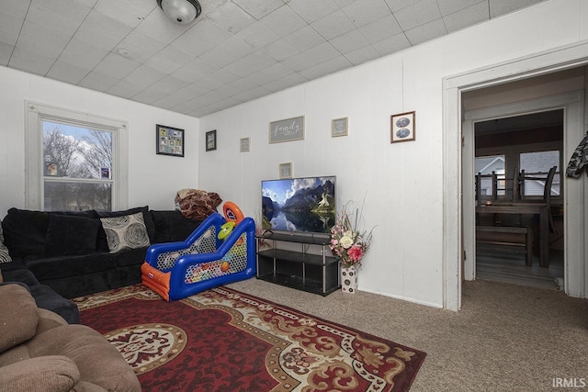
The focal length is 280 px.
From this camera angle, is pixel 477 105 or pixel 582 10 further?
pixel 477 105

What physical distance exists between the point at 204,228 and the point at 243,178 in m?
1.02

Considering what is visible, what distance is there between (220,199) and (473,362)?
3.76m

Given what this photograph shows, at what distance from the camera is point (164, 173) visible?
14.9ft

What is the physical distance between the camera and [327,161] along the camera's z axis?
3344mm

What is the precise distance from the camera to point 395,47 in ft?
8.89

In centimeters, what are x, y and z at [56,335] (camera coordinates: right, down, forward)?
(-100, 59, 116)

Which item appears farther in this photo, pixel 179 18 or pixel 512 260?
pixel 512 260

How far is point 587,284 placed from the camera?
274cm

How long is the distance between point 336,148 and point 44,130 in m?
3.65

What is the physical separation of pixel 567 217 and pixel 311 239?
2.66 metres

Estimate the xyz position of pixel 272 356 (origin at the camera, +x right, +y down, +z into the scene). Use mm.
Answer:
(-140, 1040, 1793)

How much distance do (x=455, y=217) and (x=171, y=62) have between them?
328 cm

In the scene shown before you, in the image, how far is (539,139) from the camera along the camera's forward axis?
228 inches

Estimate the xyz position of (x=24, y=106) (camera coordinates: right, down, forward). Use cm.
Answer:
(-316, -104, 325)

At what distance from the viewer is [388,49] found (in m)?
2.74

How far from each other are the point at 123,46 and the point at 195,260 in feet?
7.26

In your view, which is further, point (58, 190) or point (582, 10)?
point (58, 190)

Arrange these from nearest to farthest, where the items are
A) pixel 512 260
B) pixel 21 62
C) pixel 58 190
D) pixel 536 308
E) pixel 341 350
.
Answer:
pixel 341 350
pixel 536 308
pixel 21 62
pixel 58 190
pixel 512 260

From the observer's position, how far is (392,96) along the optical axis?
2.85 meters

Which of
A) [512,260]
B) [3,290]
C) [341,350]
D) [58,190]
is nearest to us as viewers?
[3,290]

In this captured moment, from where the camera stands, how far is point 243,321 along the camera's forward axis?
7.51 feet

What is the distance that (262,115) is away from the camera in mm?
4016
